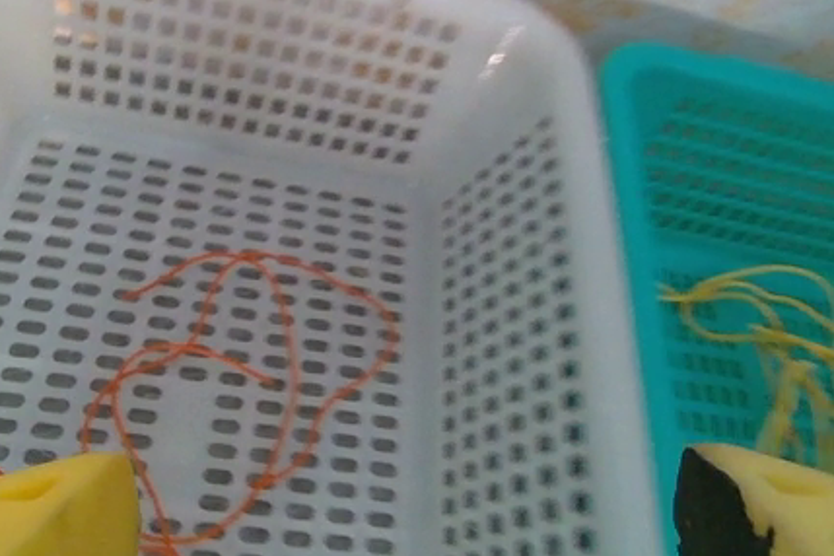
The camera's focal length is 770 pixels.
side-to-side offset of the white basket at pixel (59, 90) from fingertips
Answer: 152mm left.
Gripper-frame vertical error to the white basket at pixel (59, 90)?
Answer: 29mm down.
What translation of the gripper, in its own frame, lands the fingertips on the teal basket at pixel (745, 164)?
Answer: 166mm right, 72mm down, 275mm forward.
